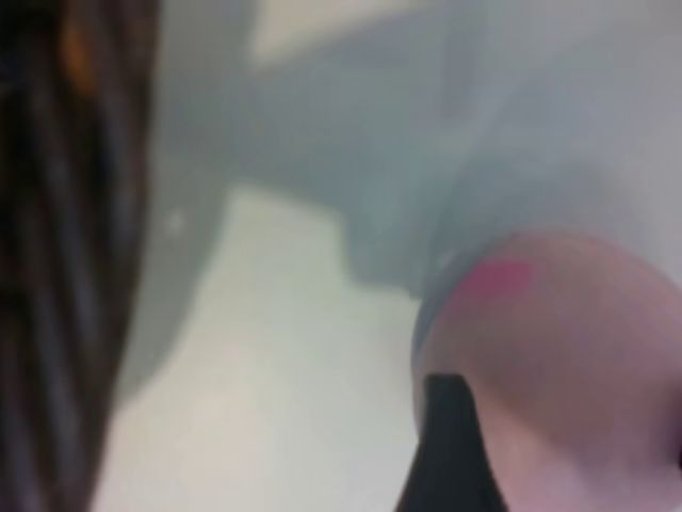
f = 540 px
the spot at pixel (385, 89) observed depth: 181mm
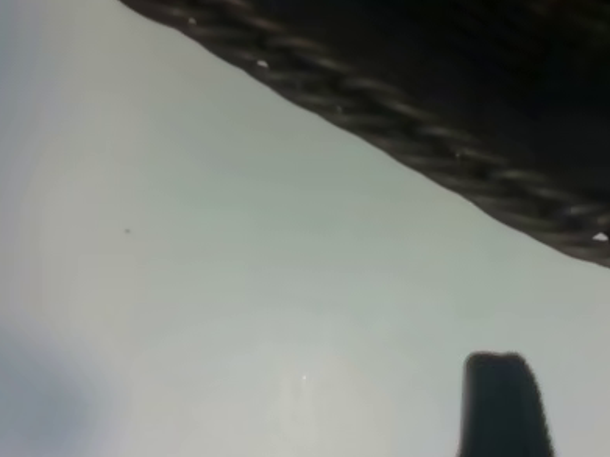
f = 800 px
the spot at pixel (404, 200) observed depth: 306mm
